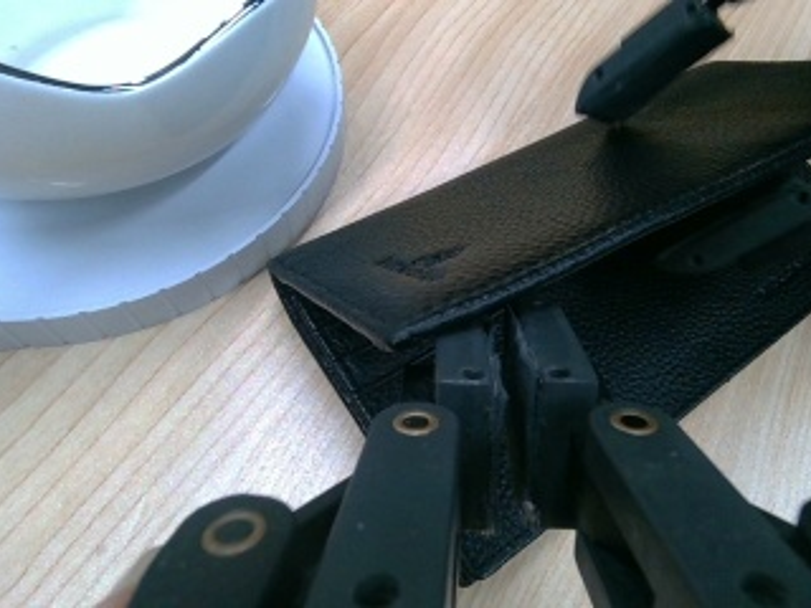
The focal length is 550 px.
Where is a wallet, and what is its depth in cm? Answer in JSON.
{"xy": [548, 229], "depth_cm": 10.2}
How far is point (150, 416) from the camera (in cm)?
14.4
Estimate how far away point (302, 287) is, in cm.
11.5
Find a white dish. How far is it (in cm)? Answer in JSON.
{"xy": [31, 272], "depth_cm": 14.4}
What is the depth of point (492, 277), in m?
0.092
